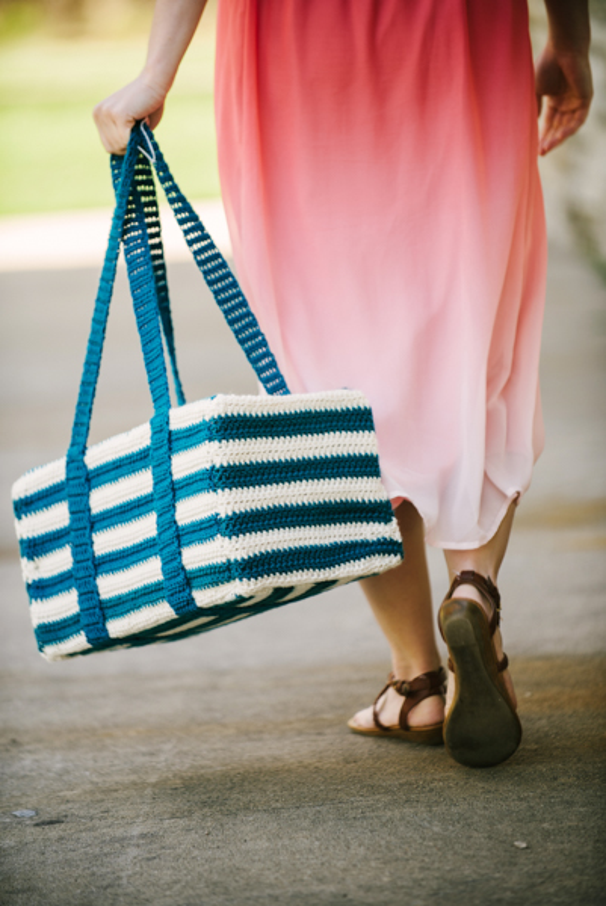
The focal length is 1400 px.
- the striped crochet bag near (x=195, y=474) z distance from camera (metres): 1.67
- range offset pixel (x=587, y=671) behind pixel (x=481, y=763) (metres): 0.40
- pixel (x=422, y=610) depth estimate (metres): 2.00
- the brown leather sandal near (x=476, y=678) observed depth (metres): 1.77
- lens-to-pixel (x=383, y=382) distance (metres): 1.87
- direct distance the striped crochet bag near (x=195, y=474)–the brown leather sandal near (x=476, y=678) (metres): 0.45
